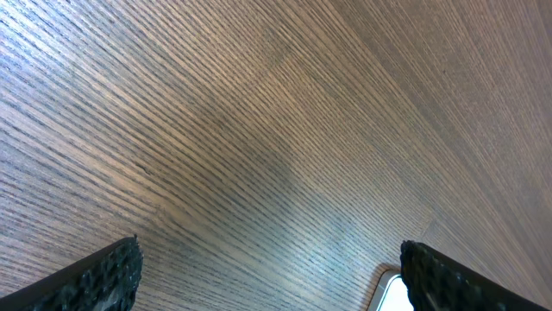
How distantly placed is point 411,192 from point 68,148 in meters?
0.193

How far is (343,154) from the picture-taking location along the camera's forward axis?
15.9 cm

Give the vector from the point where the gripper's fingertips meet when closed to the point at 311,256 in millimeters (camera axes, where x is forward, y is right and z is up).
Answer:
(66, 21, -24)

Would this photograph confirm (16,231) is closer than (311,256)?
Yes

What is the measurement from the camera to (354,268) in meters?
0.178

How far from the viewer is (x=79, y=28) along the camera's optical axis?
0.099m

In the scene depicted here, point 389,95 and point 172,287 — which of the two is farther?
point 389,95

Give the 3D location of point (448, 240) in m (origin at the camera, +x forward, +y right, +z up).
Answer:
(0.219, 0.135, -0.066)

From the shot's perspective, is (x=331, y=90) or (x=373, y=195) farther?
(x=373, y=195)

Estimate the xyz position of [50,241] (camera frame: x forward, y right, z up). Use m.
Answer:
(0.105, -0.085, -0.032)

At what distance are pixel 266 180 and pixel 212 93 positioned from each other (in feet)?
0.161

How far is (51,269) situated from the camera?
0.106 meters

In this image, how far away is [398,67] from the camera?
0.550ft

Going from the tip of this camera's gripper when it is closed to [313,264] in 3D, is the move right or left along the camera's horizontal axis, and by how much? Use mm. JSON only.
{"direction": "right", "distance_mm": 22}

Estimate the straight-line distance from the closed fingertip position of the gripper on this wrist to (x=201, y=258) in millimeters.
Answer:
53

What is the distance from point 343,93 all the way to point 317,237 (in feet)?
0.269

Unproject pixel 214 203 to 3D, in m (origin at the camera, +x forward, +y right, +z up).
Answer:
(0.131, -0.029, -0.022)

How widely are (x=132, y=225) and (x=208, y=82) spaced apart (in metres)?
0.069

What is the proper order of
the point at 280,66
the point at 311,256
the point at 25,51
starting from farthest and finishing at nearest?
the point at 311,256, the point at 280,66, the point at 25,51

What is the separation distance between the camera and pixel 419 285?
0.088m

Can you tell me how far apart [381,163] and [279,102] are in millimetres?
80

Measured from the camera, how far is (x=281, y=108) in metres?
0.138

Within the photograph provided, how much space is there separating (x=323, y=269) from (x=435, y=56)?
153mm

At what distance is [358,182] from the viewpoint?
16.8cm

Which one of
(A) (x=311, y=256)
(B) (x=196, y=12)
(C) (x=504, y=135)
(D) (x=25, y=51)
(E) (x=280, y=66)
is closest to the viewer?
(D) (x=25, y=51)

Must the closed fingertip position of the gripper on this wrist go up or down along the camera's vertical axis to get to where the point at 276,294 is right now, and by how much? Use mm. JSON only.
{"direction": "down", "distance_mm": 42}

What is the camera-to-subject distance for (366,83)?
15.9 cm
